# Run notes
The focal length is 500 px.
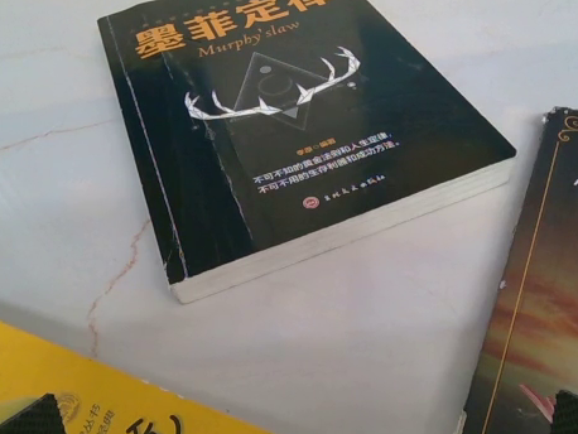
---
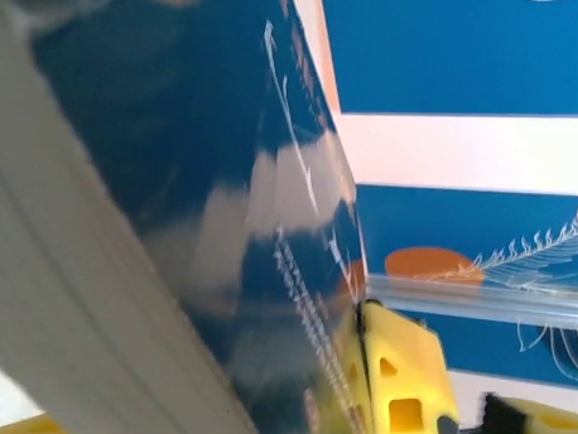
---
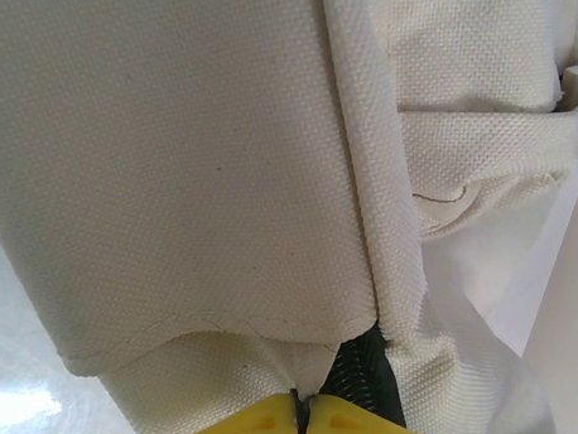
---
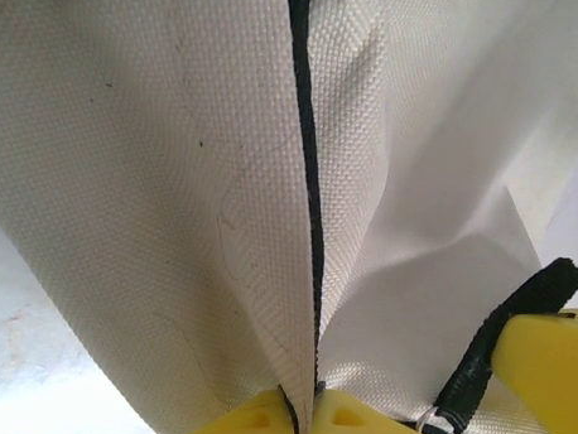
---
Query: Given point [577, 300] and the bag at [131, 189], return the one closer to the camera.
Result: bag at [131, 189]
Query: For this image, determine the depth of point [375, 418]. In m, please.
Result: 0.078
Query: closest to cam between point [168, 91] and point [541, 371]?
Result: point [168, 91]
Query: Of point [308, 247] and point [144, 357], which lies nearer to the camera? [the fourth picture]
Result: point [308, 247]
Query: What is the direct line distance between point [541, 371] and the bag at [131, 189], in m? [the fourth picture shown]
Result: 0.095
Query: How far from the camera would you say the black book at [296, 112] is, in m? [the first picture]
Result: 0.228
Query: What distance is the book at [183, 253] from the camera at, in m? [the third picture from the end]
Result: 0.047
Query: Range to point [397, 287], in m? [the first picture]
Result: 0.178
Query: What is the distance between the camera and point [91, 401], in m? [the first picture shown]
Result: 0.144
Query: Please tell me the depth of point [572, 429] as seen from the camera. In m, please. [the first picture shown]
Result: 0.085
